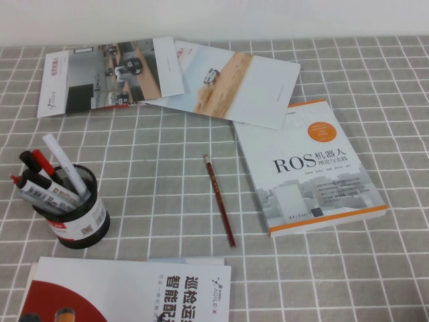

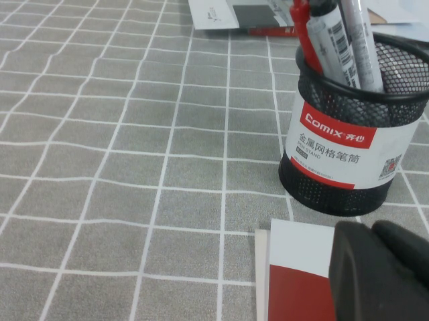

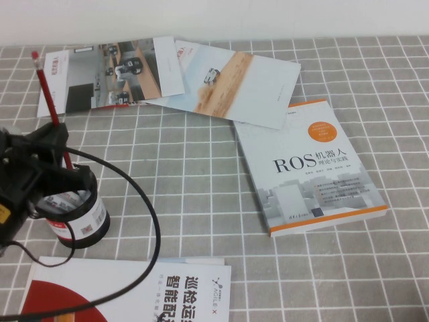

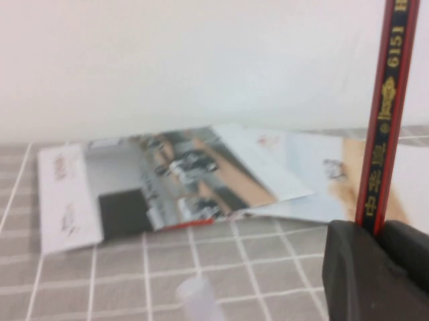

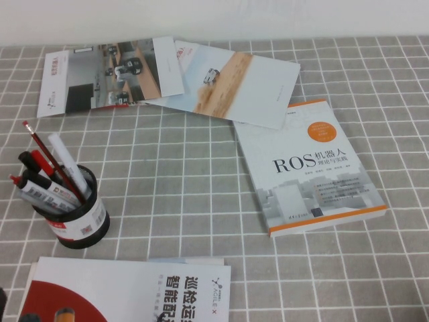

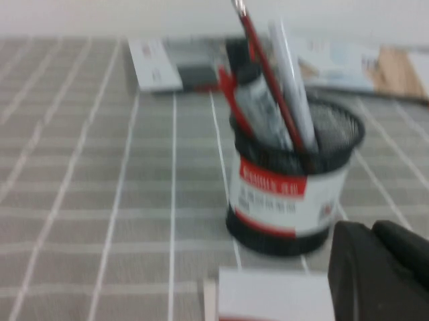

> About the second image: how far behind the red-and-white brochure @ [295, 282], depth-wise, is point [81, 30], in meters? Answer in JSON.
{"answer_m": 0.271}
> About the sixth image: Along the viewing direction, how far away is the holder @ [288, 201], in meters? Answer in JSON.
{"answer_m": 0.272}
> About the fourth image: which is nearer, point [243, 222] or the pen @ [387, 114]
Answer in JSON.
{"answer": "pen @ [387, 114]"}
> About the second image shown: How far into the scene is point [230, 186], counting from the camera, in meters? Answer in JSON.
{"answer_m": 0.314}
